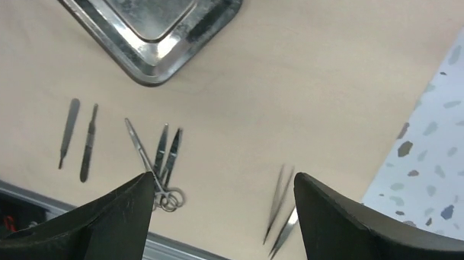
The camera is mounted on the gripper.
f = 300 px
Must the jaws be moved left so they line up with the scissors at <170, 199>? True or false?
True
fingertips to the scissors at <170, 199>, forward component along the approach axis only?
12.8 cm
